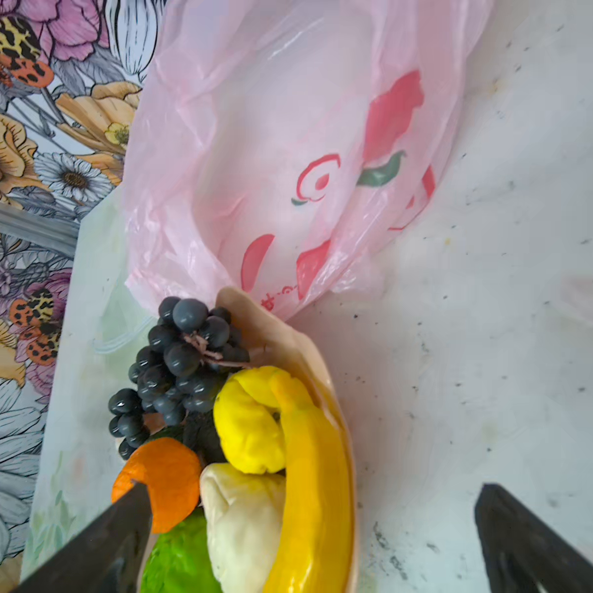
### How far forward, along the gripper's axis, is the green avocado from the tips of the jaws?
5.1 centimeters

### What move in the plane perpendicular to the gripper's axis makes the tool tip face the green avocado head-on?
8.0 centimeters to the left, 12.9 centimeters down

